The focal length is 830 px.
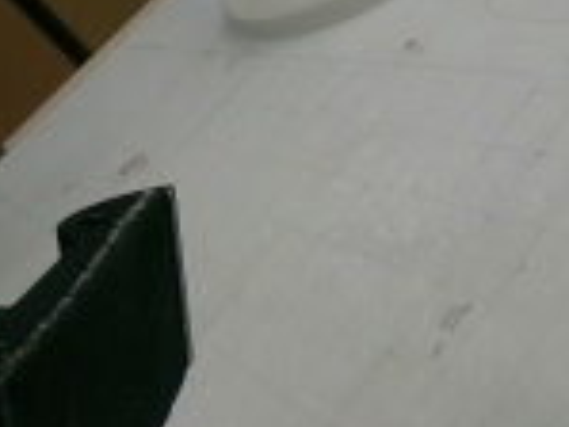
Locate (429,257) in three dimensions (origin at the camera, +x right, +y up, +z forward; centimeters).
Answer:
(4.1, -1.2, 22.7)

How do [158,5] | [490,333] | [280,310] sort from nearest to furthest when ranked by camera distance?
[490,333] < [280,310] < [158,5]

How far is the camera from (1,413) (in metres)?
0.070

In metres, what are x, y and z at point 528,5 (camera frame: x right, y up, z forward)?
(0.087, 0.074, 0.285)

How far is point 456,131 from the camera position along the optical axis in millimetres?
260

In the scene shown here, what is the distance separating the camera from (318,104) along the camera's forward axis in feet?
1.089

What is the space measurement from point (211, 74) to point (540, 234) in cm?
25.7

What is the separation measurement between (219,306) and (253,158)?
0.258 feet

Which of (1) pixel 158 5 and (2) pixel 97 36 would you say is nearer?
(1) pixel 158 5

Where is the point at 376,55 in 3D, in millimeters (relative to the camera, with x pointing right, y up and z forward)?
(37, 64, 332)

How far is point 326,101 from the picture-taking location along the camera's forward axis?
1.085ft

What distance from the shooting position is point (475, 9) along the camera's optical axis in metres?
0.306

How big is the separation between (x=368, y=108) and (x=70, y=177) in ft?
0.674

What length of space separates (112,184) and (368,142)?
162 mm

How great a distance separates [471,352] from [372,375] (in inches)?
1.13

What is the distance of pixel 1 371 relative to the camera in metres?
0.070

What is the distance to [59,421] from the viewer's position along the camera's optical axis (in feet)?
0.254

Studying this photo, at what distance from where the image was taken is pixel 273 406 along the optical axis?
0.228m

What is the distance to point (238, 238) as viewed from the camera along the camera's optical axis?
0.989ft

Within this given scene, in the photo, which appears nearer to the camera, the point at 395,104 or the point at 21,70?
the point at 395,104

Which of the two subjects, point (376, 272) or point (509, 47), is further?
point (509, 47)

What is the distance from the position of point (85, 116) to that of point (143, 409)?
43.1cm

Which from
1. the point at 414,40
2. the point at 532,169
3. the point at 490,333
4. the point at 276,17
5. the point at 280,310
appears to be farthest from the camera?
the point at 276,17
